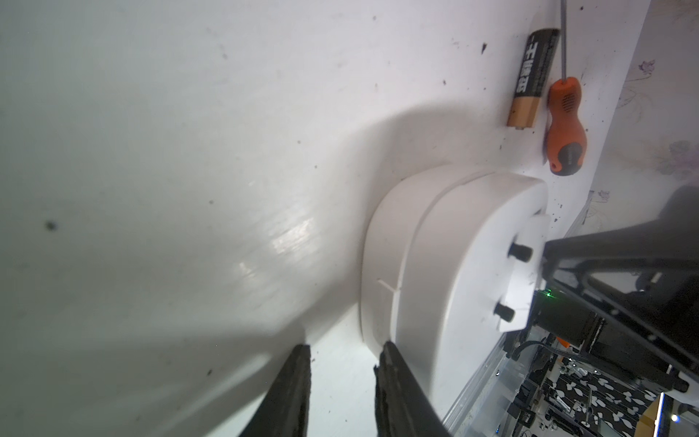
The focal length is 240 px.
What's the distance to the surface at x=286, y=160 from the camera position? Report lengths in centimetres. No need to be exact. 7 cm or so.
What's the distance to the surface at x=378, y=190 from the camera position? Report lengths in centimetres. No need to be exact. 9 cm or so.
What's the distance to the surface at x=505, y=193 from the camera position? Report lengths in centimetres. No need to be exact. 9 cm or so.
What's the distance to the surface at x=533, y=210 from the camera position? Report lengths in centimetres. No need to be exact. 11 cm or so.
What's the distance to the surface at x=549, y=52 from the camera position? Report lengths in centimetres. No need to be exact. 14 cm or so.
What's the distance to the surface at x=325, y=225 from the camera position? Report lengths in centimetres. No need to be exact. 8 cm or so.
